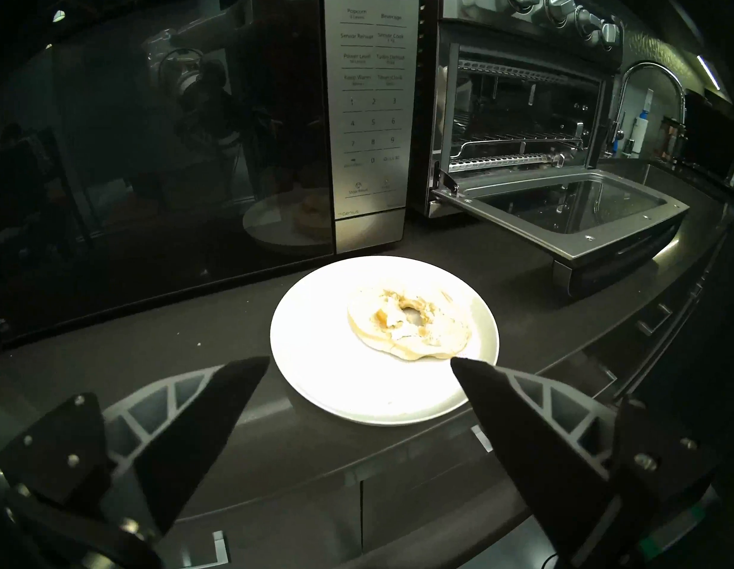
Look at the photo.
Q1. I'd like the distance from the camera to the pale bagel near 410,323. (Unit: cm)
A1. Approximately 23.3 centimetres

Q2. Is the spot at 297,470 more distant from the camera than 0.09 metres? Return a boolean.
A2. True

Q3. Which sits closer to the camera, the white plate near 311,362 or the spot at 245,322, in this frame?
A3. The white plate near 311,362

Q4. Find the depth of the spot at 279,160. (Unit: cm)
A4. Approximately 24.4 centimetres

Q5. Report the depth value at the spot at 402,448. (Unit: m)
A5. Approximately 0.183 metres

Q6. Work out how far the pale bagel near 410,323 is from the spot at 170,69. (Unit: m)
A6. Approximately 0.263 metres

